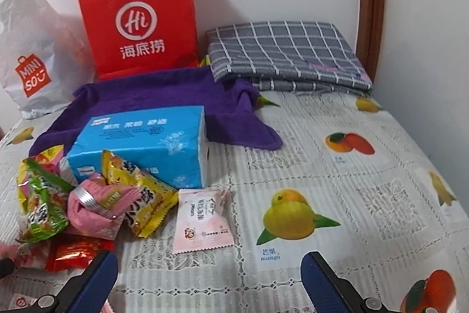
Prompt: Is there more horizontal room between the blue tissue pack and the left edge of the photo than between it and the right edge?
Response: no

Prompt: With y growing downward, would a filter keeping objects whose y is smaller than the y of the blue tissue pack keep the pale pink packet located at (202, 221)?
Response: no

